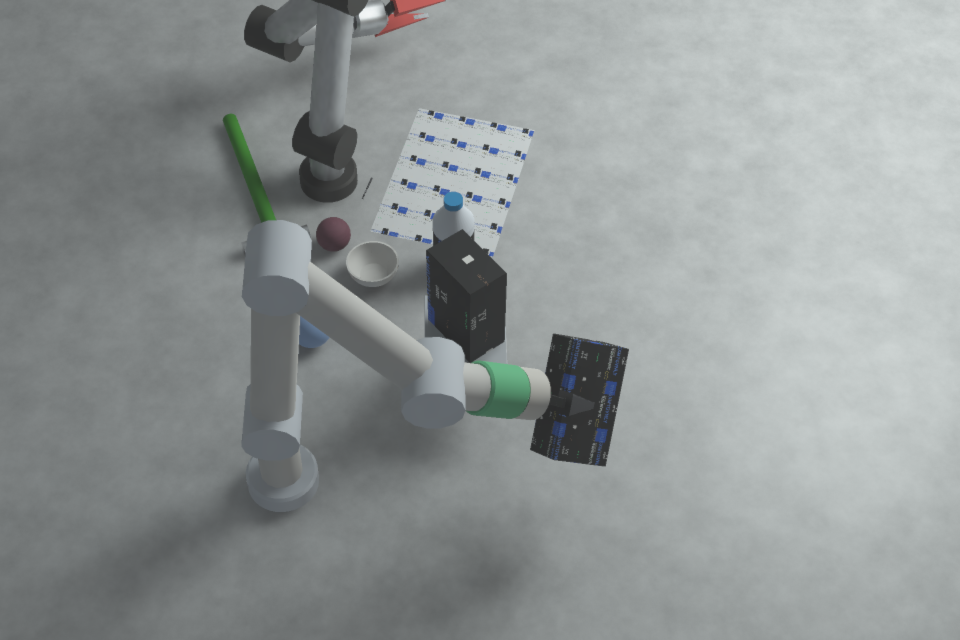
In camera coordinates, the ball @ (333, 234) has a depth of 8.1 ft.
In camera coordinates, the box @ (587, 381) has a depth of 6.8 ft.
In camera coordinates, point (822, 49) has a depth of 9.2 ft.
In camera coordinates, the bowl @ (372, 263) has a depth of 8.2 ft.
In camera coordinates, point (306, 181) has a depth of 8.4 ft.
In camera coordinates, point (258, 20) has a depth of 8.4 ft.
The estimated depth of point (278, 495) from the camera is 7.2 ft.
